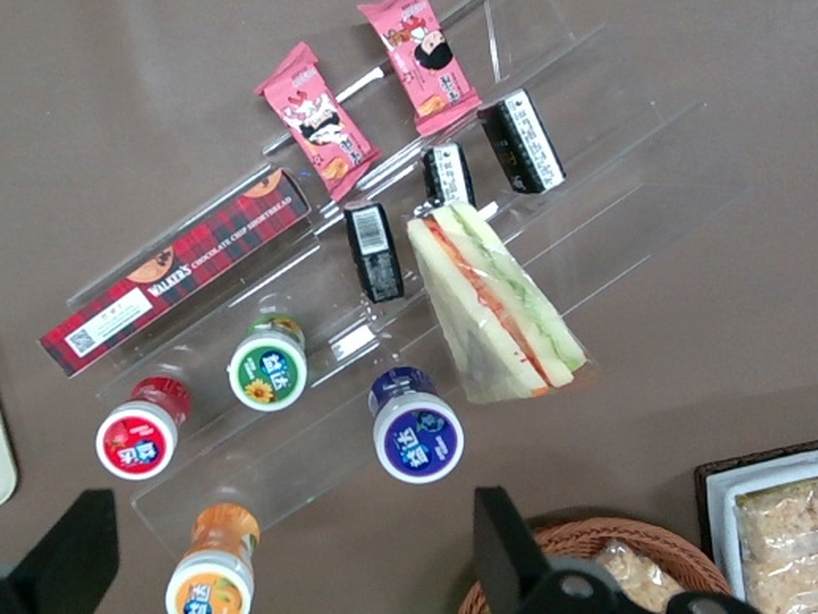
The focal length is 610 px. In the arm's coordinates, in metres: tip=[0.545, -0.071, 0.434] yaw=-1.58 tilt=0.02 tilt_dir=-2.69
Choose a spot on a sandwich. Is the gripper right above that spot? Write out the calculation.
Sandwich: pixel (513, 345)
Spot straight below the gripper: (326, 275)
Gap right in the image ≈ 0.112 m
Gap up in the image ≈ -0.016 m
Image right, in the arm's axes = (cos(yaw), sin(yaw)) = (cos(-1.58), sin(-1.58)) = (-0.009, -1.000)
Image up, in the arm's axes = (-sin(yaw), cos(yaw)) = (1.000, -0.009)
Move = gap right * image right + gap up * image up = 0.112 * (-0.009, -1.000) + (-0.016) * (1.000, -0.009) = (-0.017, -0.112) m
Target = tip + move = (0.545, -0.071) + (-0.017, -0.112) = (0.528, -0.183) m
Distance to move = sqrt((-0.017)^2 + (-0.112)^2) = 0.113 m
Lined up (within 0.02 m)? 0.113 >= 0.02, so no
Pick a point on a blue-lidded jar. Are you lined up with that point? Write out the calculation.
Blue-lidded jar: pixel (418, 432)
Spot straight below the gripper: (326, 275)
Gap right in the image ≈ 0.057 m
Gap up in the image ≈ -0.071 m
Image right, in the arm's axes = (cos(yaw), sin(yaw)) = (cos(-1.58), sin(-1.58)) = (-0.009, -1.000)
Image up, in the arm's axes = (-sin(yaw), cos(yaw)) = (1.000, -0.009)
Move = gap right * image right + gap up * image up = 0.057 * (-0.009, -1.000) + (-0.071) * (1.000, -0.009) = (-0.072, -0.056) m
Target = tip + move = (0.545, -0.071) + (-0.072, -0.056) = (0.473, -0.127) m
Distance to move = sqrt((-0.072)^2 + (-0.056)^2) = 0.091 m
Lined up (within 0.02 m)? 0.091 >= 0.02, so no
